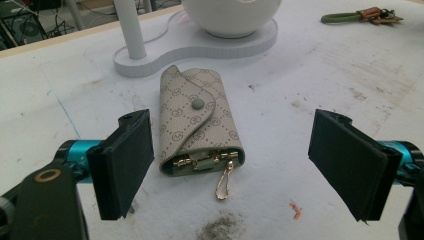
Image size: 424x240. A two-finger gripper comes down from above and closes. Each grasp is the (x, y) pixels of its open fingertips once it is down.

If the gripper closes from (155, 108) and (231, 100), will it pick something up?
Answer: Yes

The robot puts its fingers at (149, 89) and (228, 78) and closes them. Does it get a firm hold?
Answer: No

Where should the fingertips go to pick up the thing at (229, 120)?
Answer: [[148, 123], [241, 115]]

